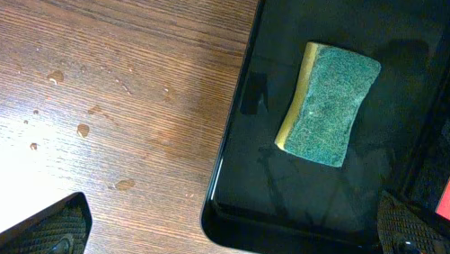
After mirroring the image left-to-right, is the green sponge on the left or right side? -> Left.
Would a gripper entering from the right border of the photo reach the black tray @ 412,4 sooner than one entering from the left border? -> Yes.
